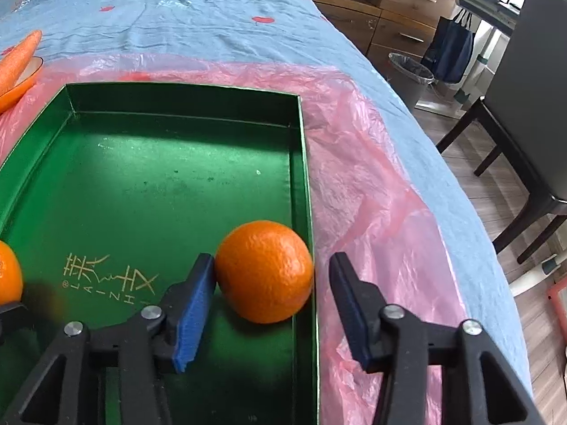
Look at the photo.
- Which is closest to the camera between the pink plastic sheet at (368, 213) and the orange at (263, 264)?
- the orange
- I'd like to know the width of the orange at (263, 264). [inches]
- 1.6 in
